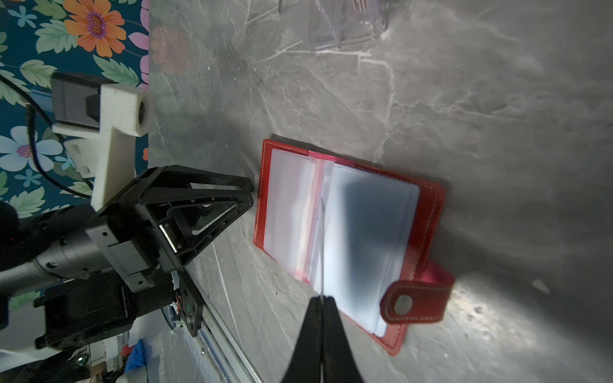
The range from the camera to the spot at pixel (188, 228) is 18.3 cm.
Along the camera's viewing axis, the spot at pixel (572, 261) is 8.8 cm out.
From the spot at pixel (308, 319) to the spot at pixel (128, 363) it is 92.0 cm.
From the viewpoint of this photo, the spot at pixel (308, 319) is 7.8 cm away.
